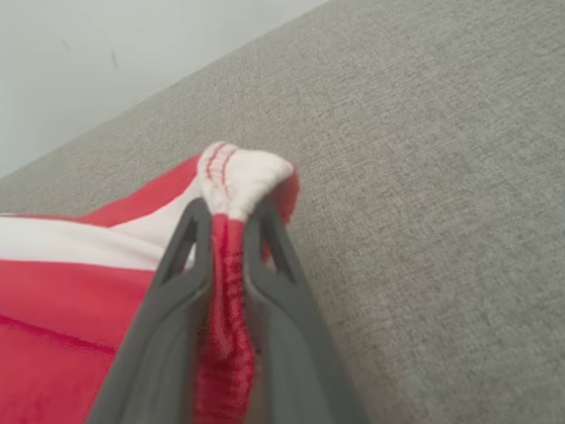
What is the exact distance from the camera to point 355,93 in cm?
20.8

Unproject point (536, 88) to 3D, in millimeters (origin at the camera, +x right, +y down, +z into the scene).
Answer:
(85, -41, 166)

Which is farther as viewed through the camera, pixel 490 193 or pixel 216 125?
pixel 216 125

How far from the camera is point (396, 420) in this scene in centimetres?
10.9

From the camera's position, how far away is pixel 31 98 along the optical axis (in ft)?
1.674

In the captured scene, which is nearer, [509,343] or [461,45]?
[509,343]

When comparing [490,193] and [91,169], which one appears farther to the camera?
[91,169]

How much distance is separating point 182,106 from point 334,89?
0.104 metres

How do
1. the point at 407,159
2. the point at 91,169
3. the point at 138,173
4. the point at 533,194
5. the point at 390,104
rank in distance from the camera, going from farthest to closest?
the point at 91,169 → the point at 138,173 → the point at 390,104 → the point at 407,159 → the point at 533,194

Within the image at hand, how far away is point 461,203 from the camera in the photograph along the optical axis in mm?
143

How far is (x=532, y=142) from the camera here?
0.488 feet

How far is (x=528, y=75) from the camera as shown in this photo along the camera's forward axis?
17.2 centimetres

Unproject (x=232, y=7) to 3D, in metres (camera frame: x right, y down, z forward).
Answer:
(-0.050, -0.208, 0.486)

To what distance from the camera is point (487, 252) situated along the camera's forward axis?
12.9 centimetres

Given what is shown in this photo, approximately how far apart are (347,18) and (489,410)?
23.5 cm

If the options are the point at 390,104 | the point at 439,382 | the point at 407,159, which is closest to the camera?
the point at 439,382

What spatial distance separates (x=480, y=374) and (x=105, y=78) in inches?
19.57

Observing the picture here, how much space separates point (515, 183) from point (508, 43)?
7.7 centimetres

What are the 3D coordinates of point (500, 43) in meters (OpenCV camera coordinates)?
(0.084, -0.065, 0.191)

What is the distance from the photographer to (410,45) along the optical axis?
0.717 ft

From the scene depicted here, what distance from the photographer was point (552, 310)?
0.113 metres

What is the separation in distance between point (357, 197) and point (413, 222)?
0.023 m
